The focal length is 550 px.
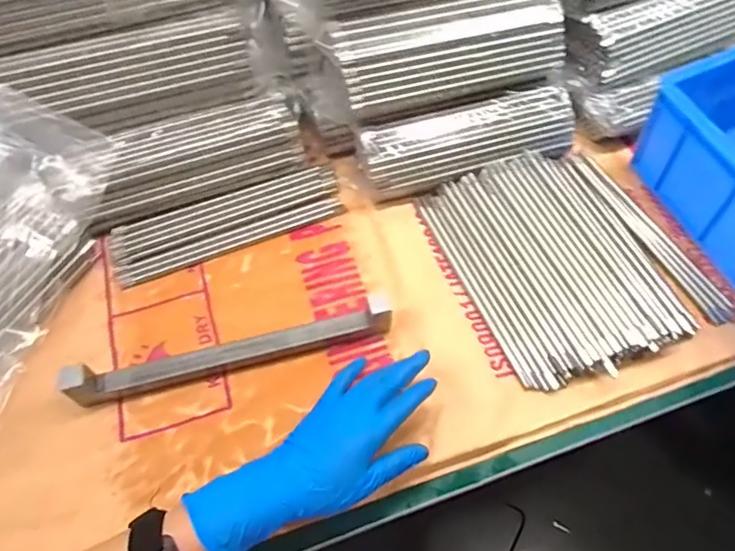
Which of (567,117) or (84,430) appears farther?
(567,117)

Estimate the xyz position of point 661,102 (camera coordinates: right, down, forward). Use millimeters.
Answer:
(298, -175, 537)

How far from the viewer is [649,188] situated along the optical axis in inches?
23.87

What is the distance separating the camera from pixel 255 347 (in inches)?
19.70

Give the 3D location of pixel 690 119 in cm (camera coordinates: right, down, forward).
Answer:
(31.7, -15.3, 51.9)

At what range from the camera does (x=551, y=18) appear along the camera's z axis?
21.62 inches

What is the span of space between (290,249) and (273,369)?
132mm

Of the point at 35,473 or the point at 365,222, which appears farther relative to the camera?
the point at 365,222

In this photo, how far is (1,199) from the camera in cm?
44.6

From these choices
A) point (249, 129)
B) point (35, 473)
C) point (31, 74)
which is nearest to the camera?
point (35, 473)

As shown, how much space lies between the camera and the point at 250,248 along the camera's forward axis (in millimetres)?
567

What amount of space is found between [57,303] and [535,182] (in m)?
0.486

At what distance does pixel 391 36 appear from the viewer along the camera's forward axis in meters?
0.528

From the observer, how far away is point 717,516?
1.149 meters

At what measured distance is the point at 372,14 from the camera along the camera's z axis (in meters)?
0.527

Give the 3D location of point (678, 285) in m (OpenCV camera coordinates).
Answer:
(0.318, 0.011, 0.542)

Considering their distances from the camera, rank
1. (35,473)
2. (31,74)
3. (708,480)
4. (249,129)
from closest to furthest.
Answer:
(35,473) → (31,74) → (249,129) → (708,480)

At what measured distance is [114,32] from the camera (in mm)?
512

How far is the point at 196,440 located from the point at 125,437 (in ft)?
0.191

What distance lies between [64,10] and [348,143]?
0.921ft

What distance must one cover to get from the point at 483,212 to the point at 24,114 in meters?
0.439

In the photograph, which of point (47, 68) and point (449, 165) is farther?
point (449, 165)

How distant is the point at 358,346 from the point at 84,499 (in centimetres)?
24.6
